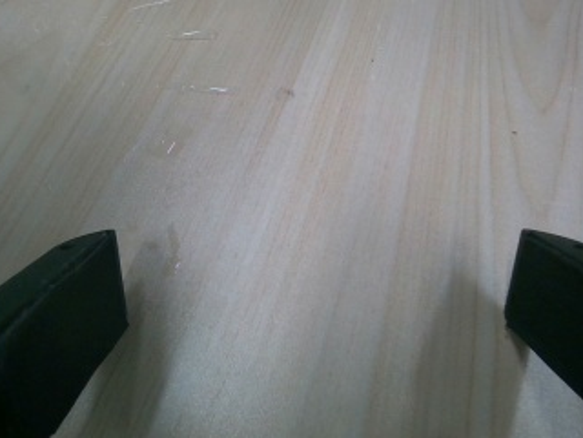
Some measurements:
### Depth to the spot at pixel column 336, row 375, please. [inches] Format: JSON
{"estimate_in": 3.6}

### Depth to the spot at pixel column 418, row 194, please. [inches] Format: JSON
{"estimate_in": 4.5}

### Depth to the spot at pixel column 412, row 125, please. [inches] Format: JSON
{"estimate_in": 4.9}

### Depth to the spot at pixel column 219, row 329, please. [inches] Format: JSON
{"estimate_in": 3.7}

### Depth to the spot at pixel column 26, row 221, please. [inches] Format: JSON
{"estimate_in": 4.1}

